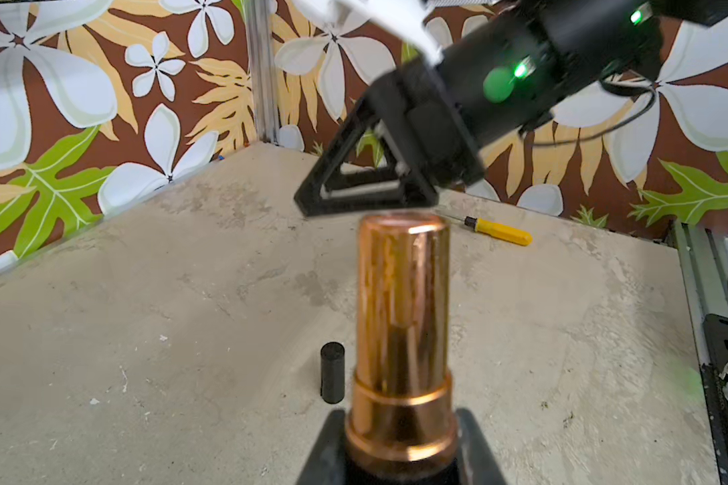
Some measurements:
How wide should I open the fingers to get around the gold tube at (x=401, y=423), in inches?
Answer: About 0.6 in.
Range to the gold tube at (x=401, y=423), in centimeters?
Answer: 7.2 cm.
